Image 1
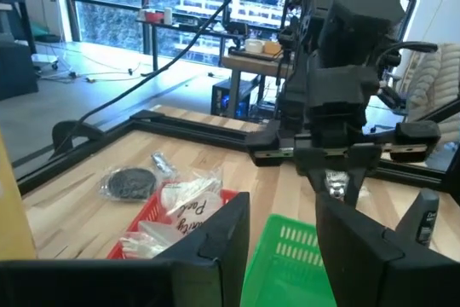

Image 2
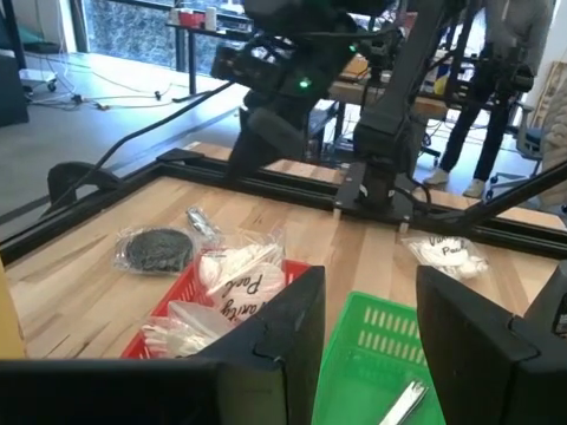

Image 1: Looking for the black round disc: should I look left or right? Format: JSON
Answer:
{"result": "left"}
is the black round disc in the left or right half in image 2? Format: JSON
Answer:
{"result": "left"}
